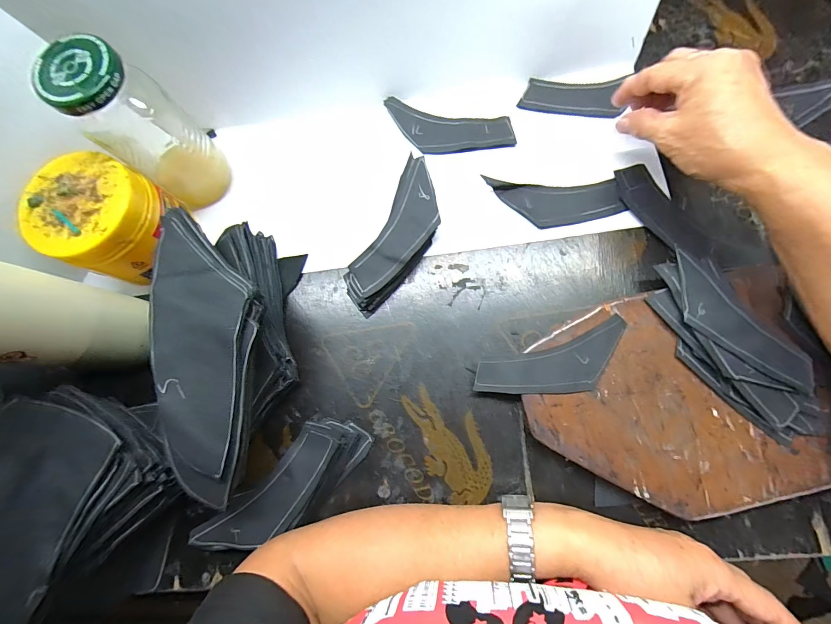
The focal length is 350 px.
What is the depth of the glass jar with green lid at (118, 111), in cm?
29.6
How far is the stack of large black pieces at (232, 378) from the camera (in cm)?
29.0
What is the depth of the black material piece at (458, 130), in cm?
36.1
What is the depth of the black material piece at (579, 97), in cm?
35.3
